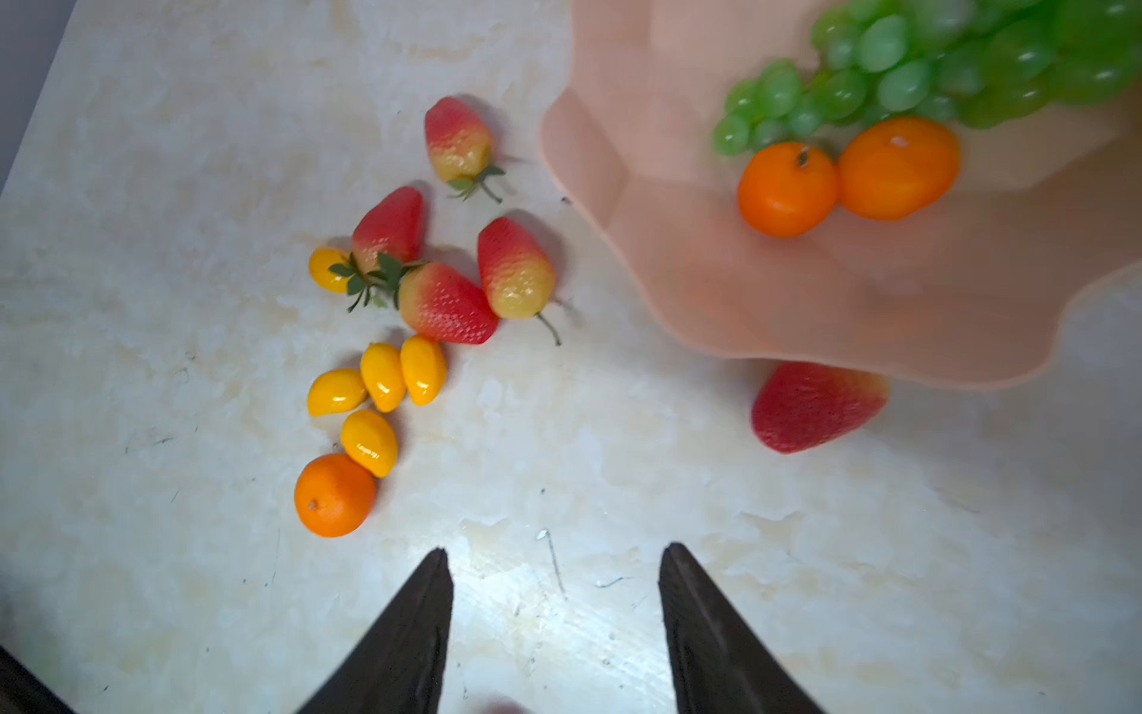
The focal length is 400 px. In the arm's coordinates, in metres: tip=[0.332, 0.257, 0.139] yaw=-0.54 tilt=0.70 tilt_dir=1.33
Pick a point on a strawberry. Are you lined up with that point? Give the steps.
Strawberry: pixel (815, 403)
Spot straight below the gripper: (616, 494)
Error right in the image: about 0.092 m
Error up in the image: about 0.043 m
Image right, in the arm's axes = (cos(yaw), sin(yaw)) = (cos(-0.54), sin(-0.54)) = (0.858, -0.514)
Image up, in the arm's axes = (-sin(yaw), cos(yaw)) = (0.514, 0.858)
Move = error right * image right + error up * image up = 0.092 * (0.858, -0.514) + 0.043 * (0.514, 0.858) = (0.101, -0.010) m
Goal = tip + move = (0.332, 0.257) + (0.101, -0.010) = (0.433, 0.247) m
Distance to move = sqrt(0.101^2 + (-0.010)^2) = 0.101 m
Lined up (within 0.02 m)? 0.101 >= 0.02, so no
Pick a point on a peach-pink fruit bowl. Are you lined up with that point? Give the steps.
Peach-pink fruit bowl: pixel (934, 298)
Spot straight below the gripper: (616, 494)
Error right in the image: about 0.136 m
Error up in the image: about 0.082 m
Image right, in the arm's axes = (cos(yaw), sin(yaw)) = (cos(-0.54), sin(-0.54)) = (0.858, -0.514)
Image up, in the arm's axes = (-sin(yaw), cos(yaw)) = (0.514, 0.858)
Move = error right * image right + error up * image up = 0.136 * (0.858, -0.514) + 0.082 * (0.514, 0.858) = (0.159, 0.000) m
Goal = tip + move = (0.332, 0.257) + (0.159, 0.000) = (0.491, 0.257) m
Distance to move = sqrt(0.159^2 + 0.000^2) = 0.159 m
Lined up (within 0.02 m)? 0.159 >= 0.02, so no
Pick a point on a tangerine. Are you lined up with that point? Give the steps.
Tangerine: pixel (898, 167)
Spot straight below the gripper: (616, 494)
Error right in the image: about 0.129 m
Error up in the image: about 0.135 m
Image right, in the arm's axes = (cos(yaw), sin(yaw)) = (cos(-0.54), sin(-0.54)) = (0.858, -0.514)
Image up, in the arm's axes = (-sin(yaw), cos(yaw)) = (0.514, 0.858)
Move = error right * image right + error up * image up = 0.129 * (0.858, -0.514) + 0.135 * (0.514, 0.858) = (0.180, 0.050) m
Goal = tip + move = (0.332, 0.257) + (0.180, 0.050) = (0.512, 0.307) m
Distance to move = sqrt(0.180^2 + 0.050^2) = 0.187 m
Lined up (within 0.02 m)? 0.187 >= 0.02, so no
